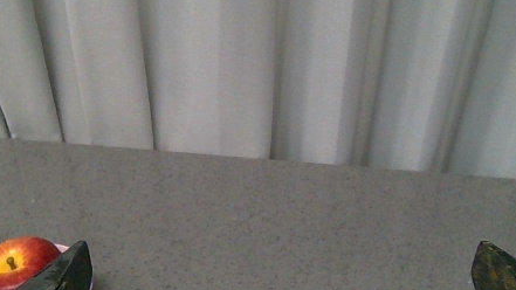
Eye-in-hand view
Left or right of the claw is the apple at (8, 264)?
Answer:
left
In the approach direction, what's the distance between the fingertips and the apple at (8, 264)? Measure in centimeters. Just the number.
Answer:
20.5
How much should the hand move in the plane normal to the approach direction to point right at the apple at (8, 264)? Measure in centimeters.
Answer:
19.4 to the left and 20.3 down
